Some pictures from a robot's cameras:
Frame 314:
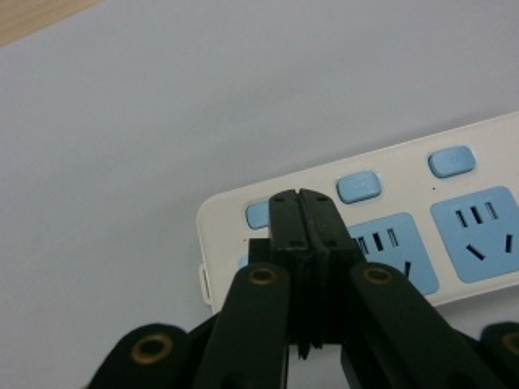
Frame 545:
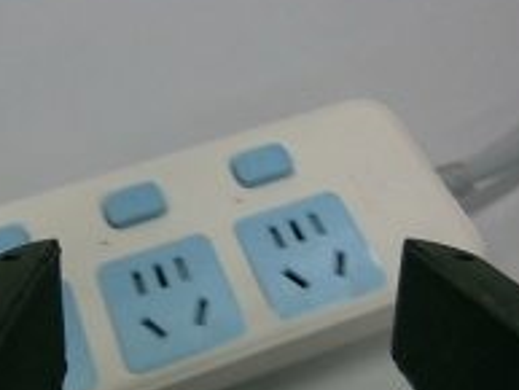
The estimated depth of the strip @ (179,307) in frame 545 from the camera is 15.7 cm.
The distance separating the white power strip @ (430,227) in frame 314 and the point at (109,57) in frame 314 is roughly 22.9 cm.
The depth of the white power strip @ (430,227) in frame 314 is 14.4 cm.
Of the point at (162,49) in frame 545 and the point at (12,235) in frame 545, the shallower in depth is the point at (12,235) in frame 545.
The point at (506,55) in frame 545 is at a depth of 27.8 cm.
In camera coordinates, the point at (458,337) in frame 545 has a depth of 8.6 cm.
